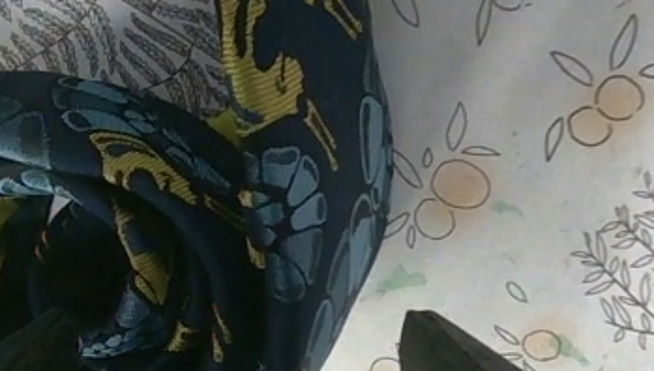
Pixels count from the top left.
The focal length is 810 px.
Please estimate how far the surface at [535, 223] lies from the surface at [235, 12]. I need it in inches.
3.7

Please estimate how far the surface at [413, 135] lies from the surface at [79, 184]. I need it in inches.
2.9

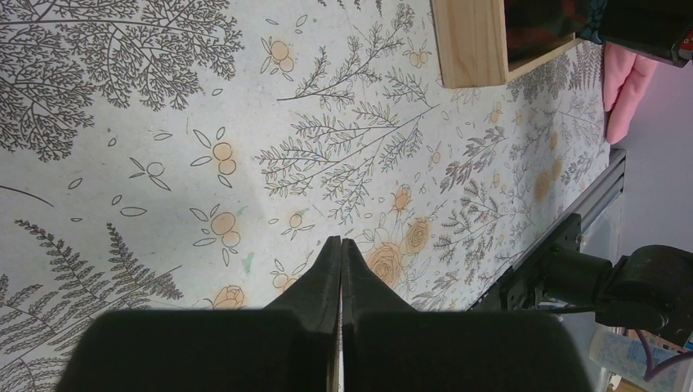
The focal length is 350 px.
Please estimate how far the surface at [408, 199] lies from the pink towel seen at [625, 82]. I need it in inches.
16.8

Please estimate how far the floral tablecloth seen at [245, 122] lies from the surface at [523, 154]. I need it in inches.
12.0

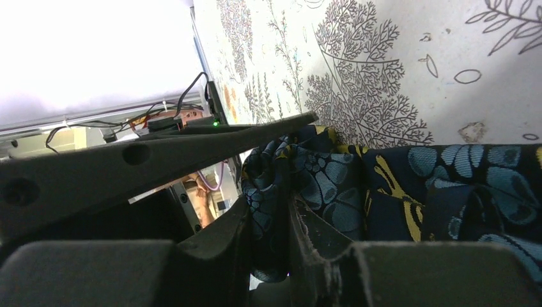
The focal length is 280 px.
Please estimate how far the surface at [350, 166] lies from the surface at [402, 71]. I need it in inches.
1.8

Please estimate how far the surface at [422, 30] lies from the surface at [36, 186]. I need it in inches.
5.0

